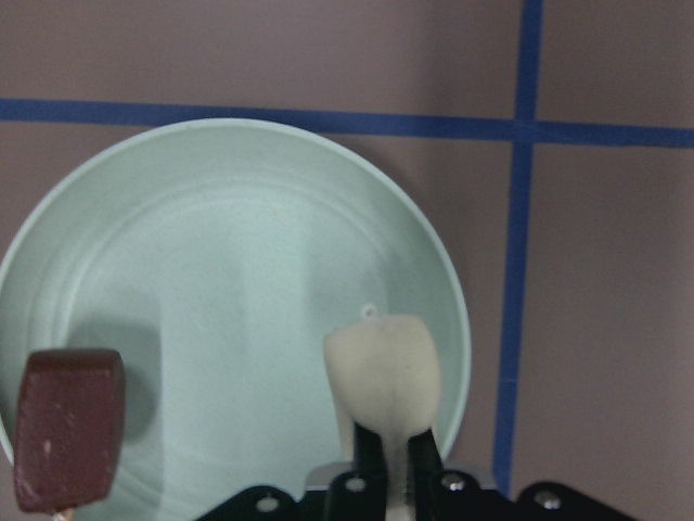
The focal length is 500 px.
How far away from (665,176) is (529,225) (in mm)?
69

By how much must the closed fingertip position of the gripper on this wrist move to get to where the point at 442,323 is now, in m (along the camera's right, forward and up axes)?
(0.028, 0.059, 0.030)

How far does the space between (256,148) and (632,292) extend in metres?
0.187

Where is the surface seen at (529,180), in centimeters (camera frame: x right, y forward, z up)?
(8.2, 23.2, 3.7)

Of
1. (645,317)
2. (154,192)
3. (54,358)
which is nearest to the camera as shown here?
(54,358)

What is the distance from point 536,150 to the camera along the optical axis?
23.2 cm

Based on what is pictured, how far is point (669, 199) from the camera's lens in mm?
237

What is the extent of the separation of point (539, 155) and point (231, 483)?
20.8cm

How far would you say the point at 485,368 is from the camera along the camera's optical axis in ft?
0.780

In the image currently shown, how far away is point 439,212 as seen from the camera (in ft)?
0.759

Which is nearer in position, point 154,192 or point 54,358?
point 54,358

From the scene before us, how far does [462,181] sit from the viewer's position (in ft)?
0.758

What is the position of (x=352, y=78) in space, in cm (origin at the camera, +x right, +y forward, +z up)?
(0.1, 22.5, 8.1)

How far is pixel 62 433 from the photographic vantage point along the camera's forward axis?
18.4 centimetres

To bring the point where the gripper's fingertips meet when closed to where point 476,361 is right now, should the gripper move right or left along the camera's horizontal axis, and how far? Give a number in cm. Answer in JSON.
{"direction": "right", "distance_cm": 4.7}

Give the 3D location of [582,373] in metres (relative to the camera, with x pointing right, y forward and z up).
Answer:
(0.111, 0.241, -0.055)

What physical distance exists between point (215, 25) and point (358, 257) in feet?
0.394

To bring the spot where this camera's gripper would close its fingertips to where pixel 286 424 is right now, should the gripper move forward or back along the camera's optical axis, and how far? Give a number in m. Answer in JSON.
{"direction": "forward", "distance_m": 0.072}

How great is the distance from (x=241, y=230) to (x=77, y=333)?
0.085 metres

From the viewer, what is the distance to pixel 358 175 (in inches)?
8.35

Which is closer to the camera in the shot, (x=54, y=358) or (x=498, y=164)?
(x=54, y=358)

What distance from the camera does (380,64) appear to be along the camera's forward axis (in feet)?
0.738

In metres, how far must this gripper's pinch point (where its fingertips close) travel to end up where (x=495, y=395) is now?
0.097

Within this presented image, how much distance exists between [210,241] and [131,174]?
43 mm

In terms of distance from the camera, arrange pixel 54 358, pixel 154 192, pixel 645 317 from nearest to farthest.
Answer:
pixel 54 358
pixel 154 192
pixel 645 317

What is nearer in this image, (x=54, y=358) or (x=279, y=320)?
(x=54, y=358)

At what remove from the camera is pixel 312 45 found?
0.223 meters
